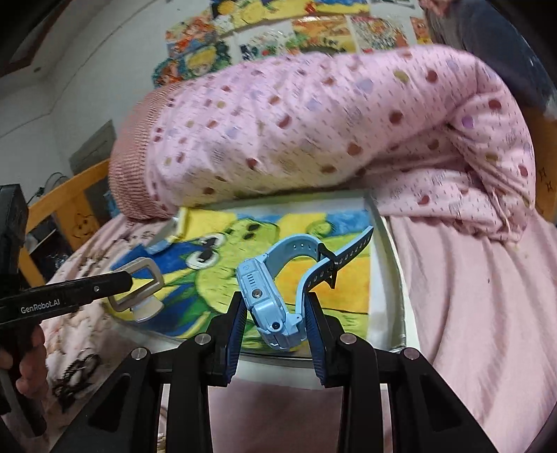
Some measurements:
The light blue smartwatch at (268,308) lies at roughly 9.6 centimeters from the camera.
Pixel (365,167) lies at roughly 30.7 centimeters from the camera.
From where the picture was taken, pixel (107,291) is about 12.9 centimeters away.
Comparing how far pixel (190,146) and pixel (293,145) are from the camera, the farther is pixel (190,146).
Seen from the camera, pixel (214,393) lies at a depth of 13.1 centimeters.
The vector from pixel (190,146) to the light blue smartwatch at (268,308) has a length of 31.3 centimeters.
